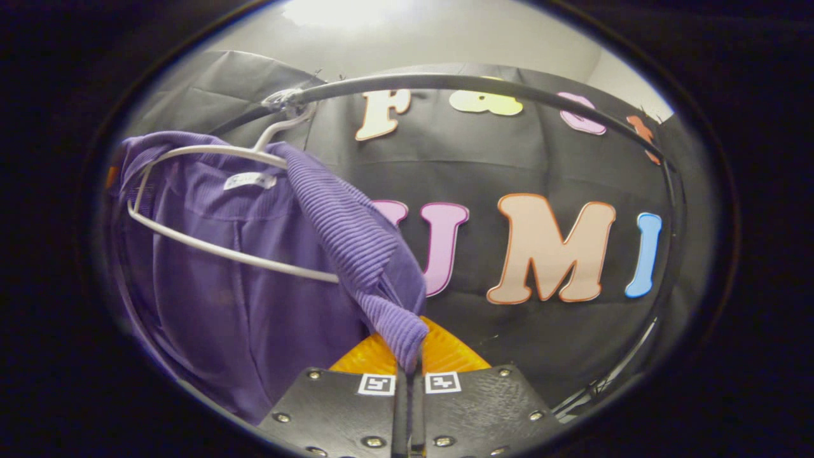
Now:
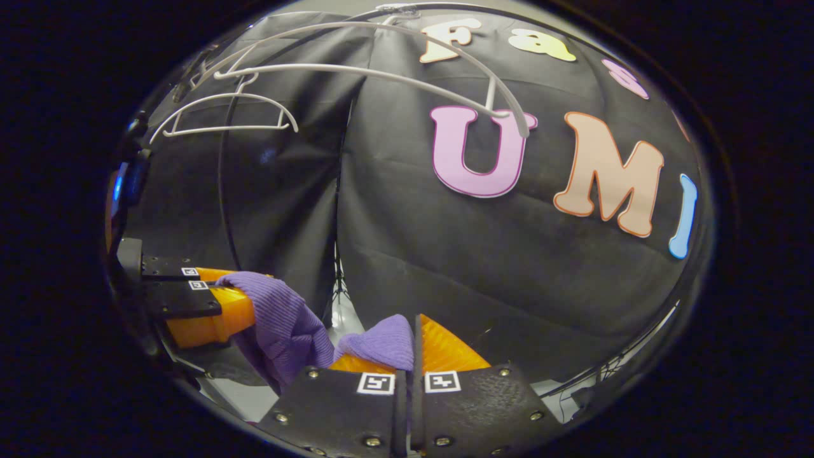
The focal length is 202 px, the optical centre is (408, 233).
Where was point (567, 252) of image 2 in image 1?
[511, 338]
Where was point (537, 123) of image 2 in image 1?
[469, 215]
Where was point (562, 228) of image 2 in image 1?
[502, 318]
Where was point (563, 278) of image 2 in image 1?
[510, 359]
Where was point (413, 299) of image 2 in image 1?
hidden
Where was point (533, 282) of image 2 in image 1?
hidden
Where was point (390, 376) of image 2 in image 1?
on the gripper
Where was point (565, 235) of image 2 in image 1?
[506, 324]
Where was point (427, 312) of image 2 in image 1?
hidden
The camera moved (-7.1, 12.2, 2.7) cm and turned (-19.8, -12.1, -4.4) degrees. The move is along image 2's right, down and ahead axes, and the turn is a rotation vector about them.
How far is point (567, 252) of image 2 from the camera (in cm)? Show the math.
Same point in image 1: (511, 338)
Lens distortion: too large to triangulate
Estimated depth ≈ 39.0 cm
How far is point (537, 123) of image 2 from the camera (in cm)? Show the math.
Same point in image 1: (469, 215)
Lens distortion: too large to triangulate
Estimated depth ≈ 35.4 cm
